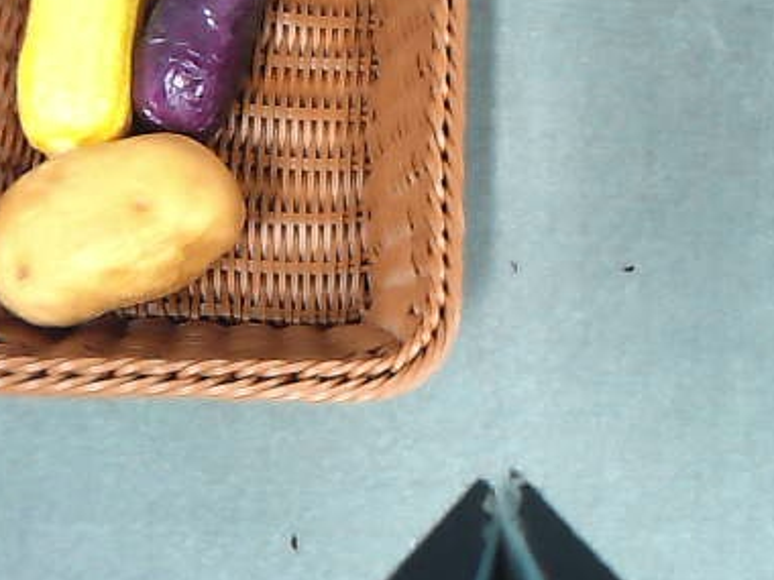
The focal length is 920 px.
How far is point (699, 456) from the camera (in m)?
0.411
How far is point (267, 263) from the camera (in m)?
0.383
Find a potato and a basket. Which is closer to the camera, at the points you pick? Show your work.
Potato: pixel (113, 224), depth ≈ 31.7 cm
Basket: pixel (335, 300), depth ≈ 38.7 cm
Depths: 31.7 < 38.7
Closer to the camera: potato
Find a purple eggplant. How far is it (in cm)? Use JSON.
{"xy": [194, 55], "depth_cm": 34.9}
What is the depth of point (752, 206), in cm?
43.6
